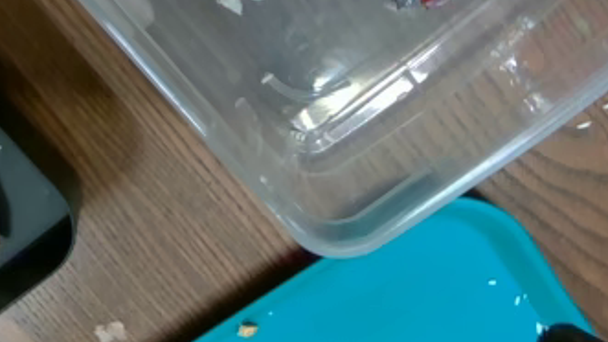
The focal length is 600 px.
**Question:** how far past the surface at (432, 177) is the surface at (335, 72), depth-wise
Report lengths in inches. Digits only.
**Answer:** 3.1

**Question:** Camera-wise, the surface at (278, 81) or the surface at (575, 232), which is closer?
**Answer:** surface at (278, 81)

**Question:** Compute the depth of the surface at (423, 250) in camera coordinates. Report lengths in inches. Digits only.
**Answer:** 11.8

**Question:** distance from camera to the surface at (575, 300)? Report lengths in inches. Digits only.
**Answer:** 12.7

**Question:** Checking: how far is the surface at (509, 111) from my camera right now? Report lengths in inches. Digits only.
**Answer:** 11.3

